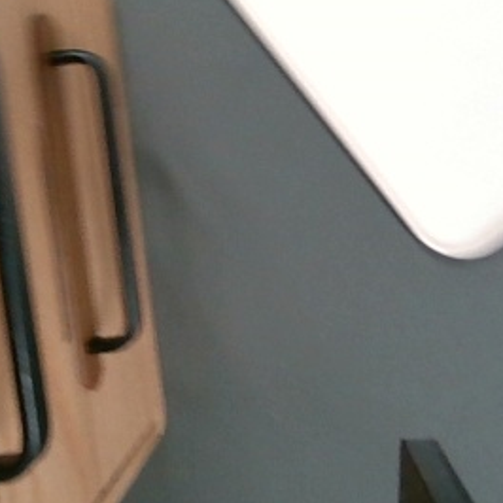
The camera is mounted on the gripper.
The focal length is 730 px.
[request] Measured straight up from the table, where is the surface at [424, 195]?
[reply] The surface at [424, 195] is 0.0 cm above the table.
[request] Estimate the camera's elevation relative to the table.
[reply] The camera is 51.3 cm above the table.
